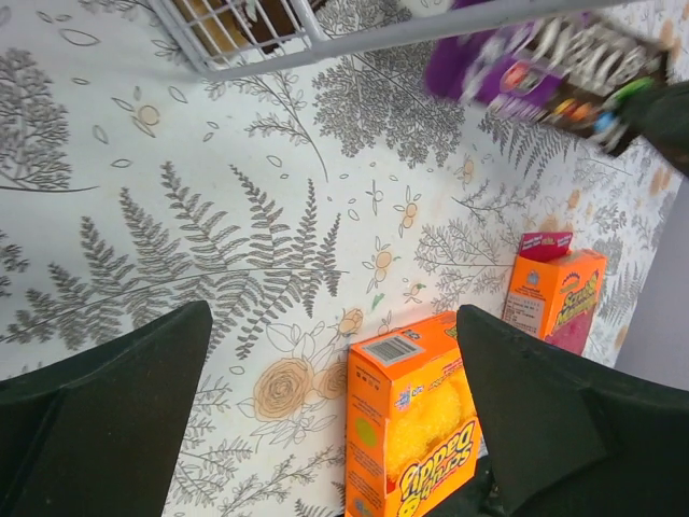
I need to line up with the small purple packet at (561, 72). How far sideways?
Estimate: 0.11 m to the right.
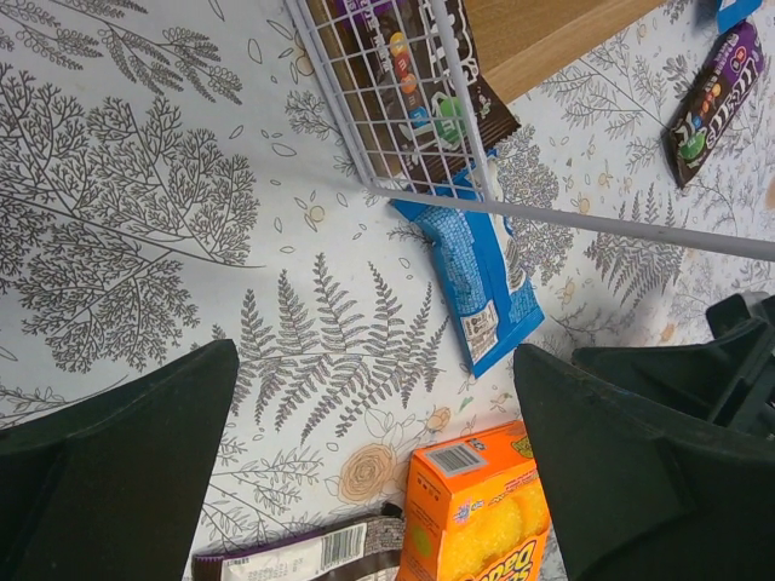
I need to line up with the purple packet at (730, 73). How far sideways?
Estimate: 0.27 m to the right.
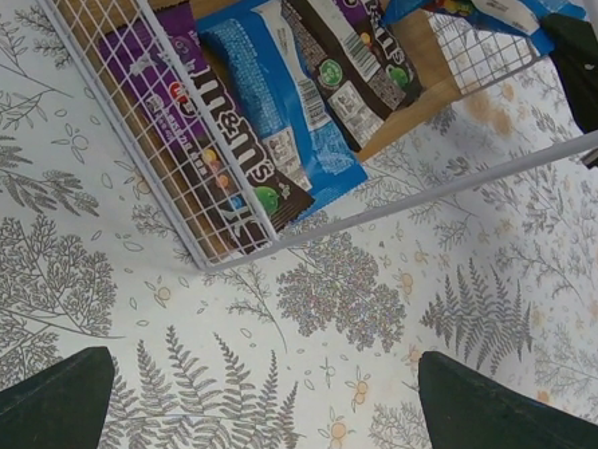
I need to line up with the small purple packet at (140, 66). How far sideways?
Estimate: 0.07 m to the left.
